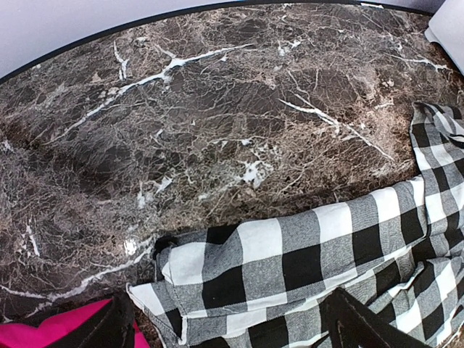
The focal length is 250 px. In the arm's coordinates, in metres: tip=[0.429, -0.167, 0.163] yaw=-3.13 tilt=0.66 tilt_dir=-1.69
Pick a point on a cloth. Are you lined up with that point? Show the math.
Cloth: pixel (249, 284)
Going straight down, the gripper lands at: (217, 270)
Offset right in the picture ≈ 0.029 m
Offset up in the picture ≈ -0.017 m
Picture right, in the arm's axes = (cos(yaw), sin(yaw)) = (cos(-3.13), sin(-3.13)) = (-1.000, -0.012)
Picture up, in the arm's axes = (-sin(yaw), cos(yaw)) = (0.012, -1.000)
Move = offset right * picture right + offset up * picture up = 0.029 * (-1.000, -0.012) + (-0.017) * (0.012, -1.000) = (-0.029, 0.017) m
Goal = tip + move = (0.429, -0.167) + (-0.029, 0.017) = (0.400, -0.150) m
Length of the move = sqrt((-0.029)^2 + 0.017^2) = 0.034 m
Lined up (within 0.02 m)? 0.034 >= 0.02, so no
